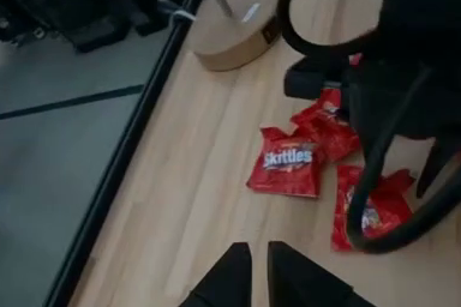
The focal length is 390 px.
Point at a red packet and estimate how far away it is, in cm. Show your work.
Location: (285, 175)
Endpoints: (282, 193), (290, 134)
Size in the image = √((290 − 282)² + (193 − 134)²) = 60 px
True size ≈ 5.9 cm
Distance from the camera = focal length × true size ÷ size in the image = 390 × 5.9 ÷ 60 = 38.4 cm
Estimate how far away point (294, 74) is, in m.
0.284
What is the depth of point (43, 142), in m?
2.587
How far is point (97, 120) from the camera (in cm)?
238.2
